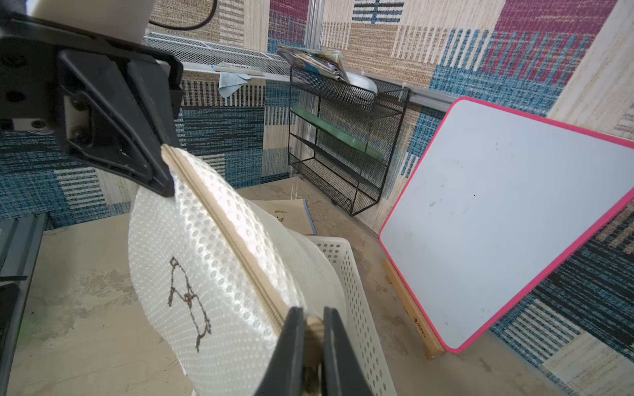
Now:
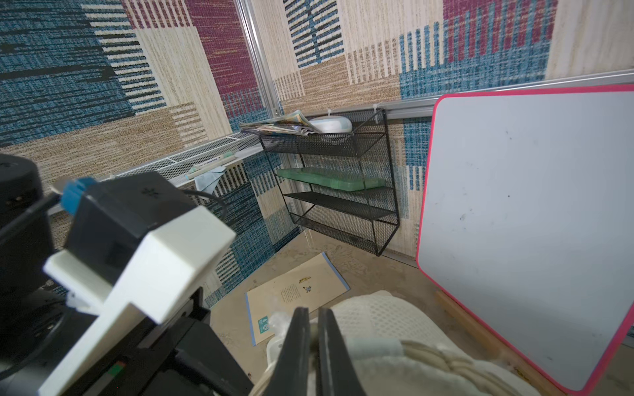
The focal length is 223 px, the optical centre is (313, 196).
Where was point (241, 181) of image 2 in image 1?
[257, 102]
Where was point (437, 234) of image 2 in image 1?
[406, 214]
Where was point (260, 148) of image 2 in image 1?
[286, 79]
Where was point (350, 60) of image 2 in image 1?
[401, 33]
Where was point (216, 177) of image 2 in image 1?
[239, 82]
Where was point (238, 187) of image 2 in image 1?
[252, 107]
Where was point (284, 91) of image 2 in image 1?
[329, 37]
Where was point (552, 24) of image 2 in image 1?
[571, 73]
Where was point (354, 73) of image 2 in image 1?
[398, 47]
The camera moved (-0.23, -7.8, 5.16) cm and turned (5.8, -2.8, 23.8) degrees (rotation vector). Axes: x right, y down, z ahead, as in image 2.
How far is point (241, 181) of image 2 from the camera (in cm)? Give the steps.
In image 1: (257, 102)
Lens distortion: small, but non-square pixels can throw off triangulation
Depth ≈ 71.7 cm
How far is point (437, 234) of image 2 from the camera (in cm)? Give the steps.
In image 1: (406, 214)
Lens distortion: small
Without the rotation = (406, 214) rotated by (-5.8, 2.8, -23.8) degrees = (423, 194)
Disparity in y = 194 - 234 = -40 px
Pixels from centre = 194 - 196 = -2 px
Depth = (focal length · move down - pixels from centre · move ahead) / disparity = (223 · (-7.8) - (-2) · 5.16) / (-40) = (-1739.4 - (-10.32)) / (-40) = -1729.08 / (-40) = 43.2 cm
